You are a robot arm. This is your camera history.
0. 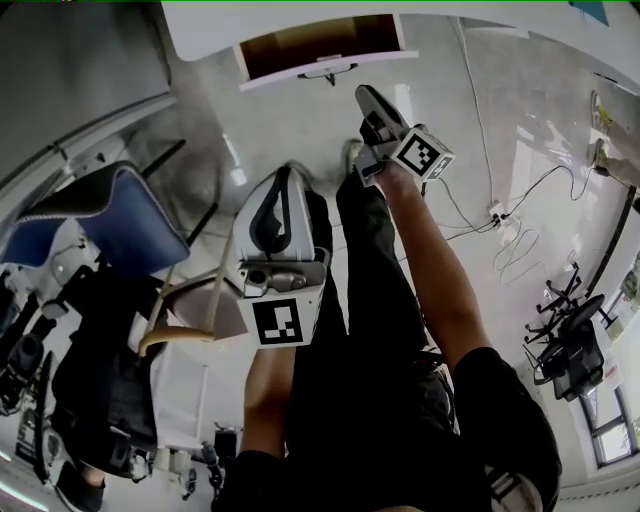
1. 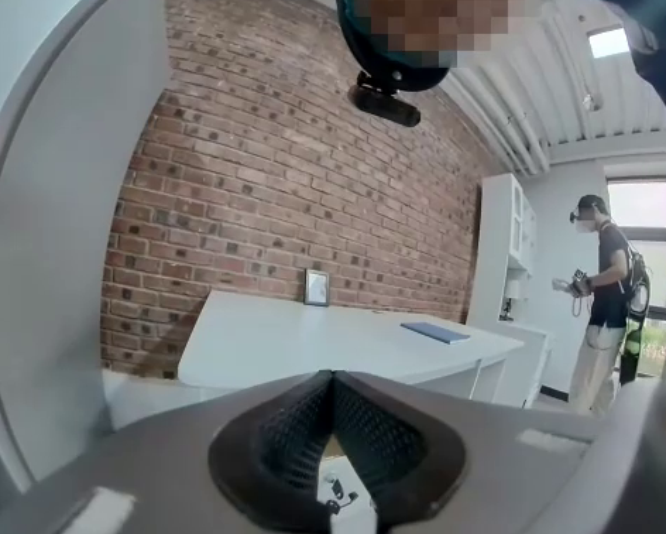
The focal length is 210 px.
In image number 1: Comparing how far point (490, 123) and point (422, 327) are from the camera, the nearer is point (422, 327).
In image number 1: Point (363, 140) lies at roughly 98.5 centimeters from the camera.
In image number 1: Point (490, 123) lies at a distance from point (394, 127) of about 127.6 centimeters.
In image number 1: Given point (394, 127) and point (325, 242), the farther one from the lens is point (394, 127).
